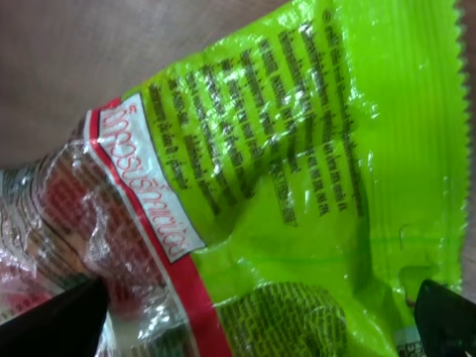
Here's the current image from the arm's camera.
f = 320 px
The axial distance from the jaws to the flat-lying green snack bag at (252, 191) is 0.8 cm.
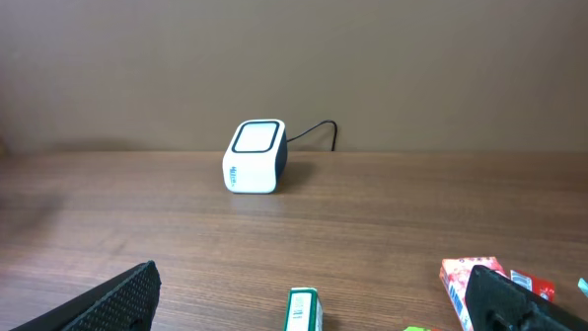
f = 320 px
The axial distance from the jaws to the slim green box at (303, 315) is 11.6 cm.
